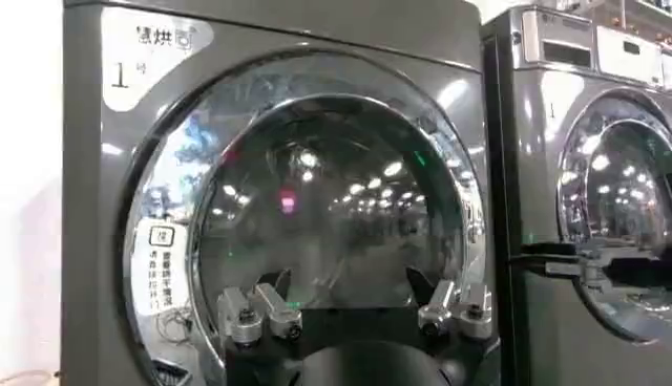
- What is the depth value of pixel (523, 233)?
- 26.8 inches
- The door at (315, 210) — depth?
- 20.7 inches
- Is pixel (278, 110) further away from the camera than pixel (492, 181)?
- no
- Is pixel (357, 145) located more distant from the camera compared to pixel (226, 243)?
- yes
